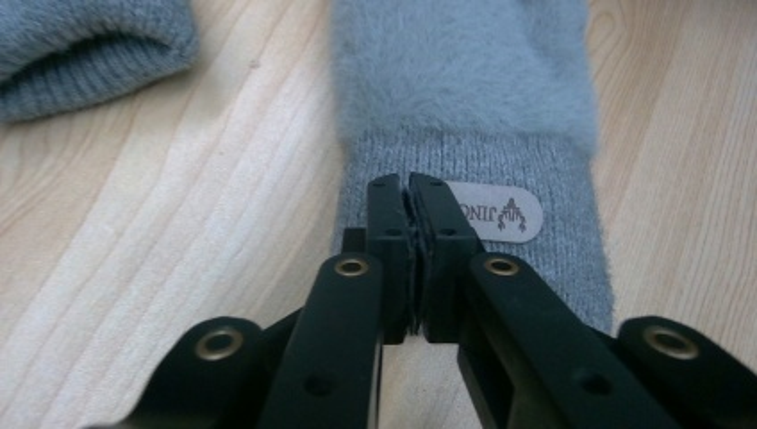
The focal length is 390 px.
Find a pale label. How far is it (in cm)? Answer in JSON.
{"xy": [493, 211], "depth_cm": 11.2}
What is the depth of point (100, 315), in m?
0.119
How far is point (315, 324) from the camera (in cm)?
6.1
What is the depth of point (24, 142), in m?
0.135
